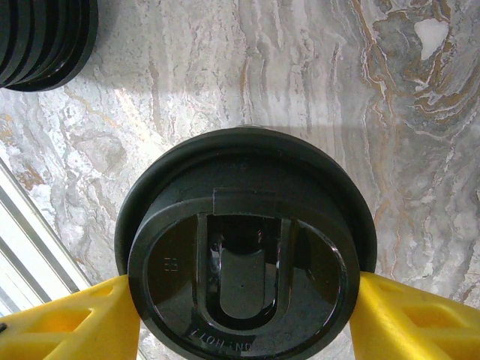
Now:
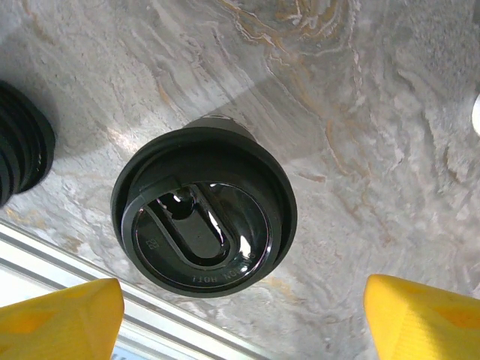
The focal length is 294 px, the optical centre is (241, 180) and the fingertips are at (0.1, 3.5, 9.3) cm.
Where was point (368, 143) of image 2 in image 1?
[408, 243]
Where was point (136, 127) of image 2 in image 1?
[191, 94]
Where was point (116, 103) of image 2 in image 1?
[187, 56]
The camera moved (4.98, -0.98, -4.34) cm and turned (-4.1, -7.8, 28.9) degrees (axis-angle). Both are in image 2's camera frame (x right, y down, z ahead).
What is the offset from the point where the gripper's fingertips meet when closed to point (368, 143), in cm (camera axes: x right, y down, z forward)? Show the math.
Match in image 1: (408, 243)
Lens distortion: small
With the camera's turn undone = (408, 243) rotated by (4.1, 7.8, -28.9) degrees = (469, 120)
Shift in x = 469 − 368 = 101 px
Pixels from centre = 469 − 241 = 228 px
Depth = (focal length × move right − pixels from centre × move ahead) ÷ shift = (294 × 4.98 − 228 × (-4.34)) ÷ 101 = (1464.12 − (-989.52)) ÷ 101 = 2453.64 ÷ 101 = 24.3 cm
Right of the camera = (x − centre x) × depth ÷ focal length = (368 − 241) × 24.3 ÷ 294 = 10.5 cm
Down from the camera = (y − centre y) × depth ÷ focal length = (143 − 180) × 24.3 ÷ 294 = -3.1 cm
Offset = (right, down, depth) − fingertips = (10.5, -3.1, 24.3) − (0.1, 3.5, 9.3) = (10.4, -6.6, 15.0) cm
Between the fingers? no
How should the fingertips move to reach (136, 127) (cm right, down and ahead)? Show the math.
Match in image 1: (191, 94)
Lens distortion: small
With the camera's turn undone = (191, 94) rotated by (4.1, 7.8, -28.9) degrees = (189, 99)
Shift in x = 189 − 136 = 53 px
Pixels from centre = 189 − 241 = -52 px
Depth = (focal length × move right − pixels from centre × move ahead) ÷ shift = (294 × 4.98 − (-52) × (-4.34)) ÷ 53 = (1464.12 − 225.68) ÷ 53 = 1238.44 ÷ 53 = 23.4 cm
Right of the camera = (x − centre x) × depth ÷ focal length = (136 − 241) × 23.4 ÷ 294 = -8.4 cm
Down from the camera = (y − centre y) × depth ÷ focal length = (127 − 180) × 23.4 ÷ 294 = -4.2 cm
Offset = (right, down, depth) − fingertips = (-8.4, -4.2, 23.4) − (0.1, 3.5, 9.3) = (-8.5, -7.7, 14.1) cm
Between the fingers? no
